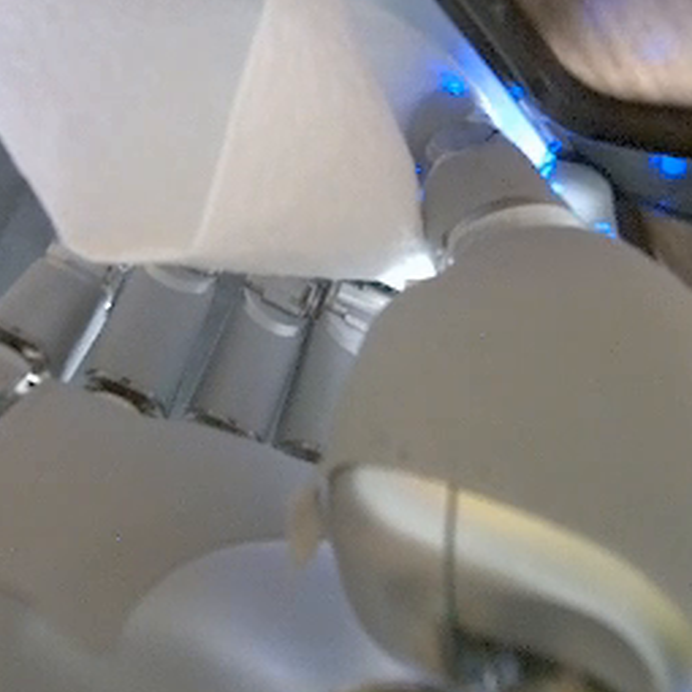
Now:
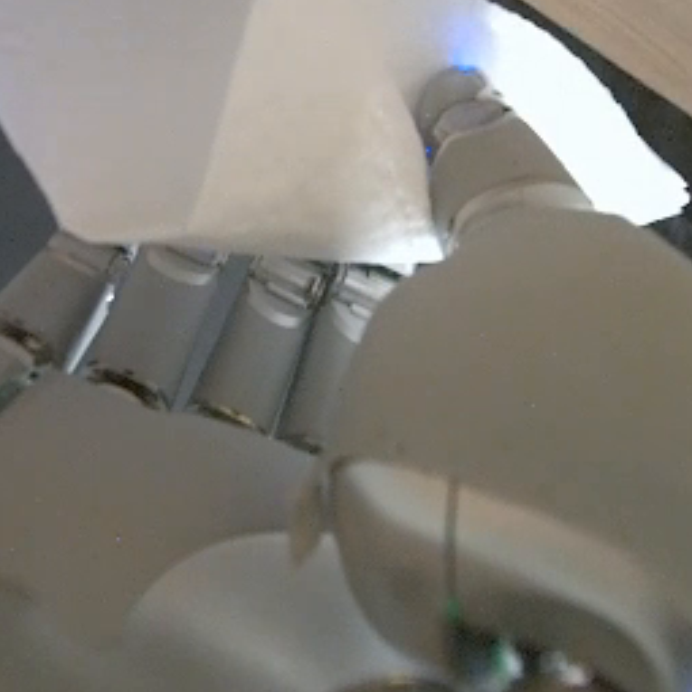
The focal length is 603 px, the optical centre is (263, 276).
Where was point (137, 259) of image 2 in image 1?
moved
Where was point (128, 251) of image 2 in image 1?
moved
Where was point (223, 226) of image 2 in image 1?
moved
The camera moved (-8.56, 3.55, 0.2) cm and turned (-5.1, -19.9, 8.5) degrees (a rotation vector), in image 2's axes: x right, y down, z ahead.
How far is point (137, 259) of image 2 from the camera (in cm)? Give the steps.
Match in image 1: it moved, so can't triangulate
Estimated depth ~ 10.8 cm
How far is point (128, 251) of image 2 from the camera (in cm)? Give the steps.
Match in image 1: it moved, so can't triangulate
Estimated depth ~ 10.9 cm
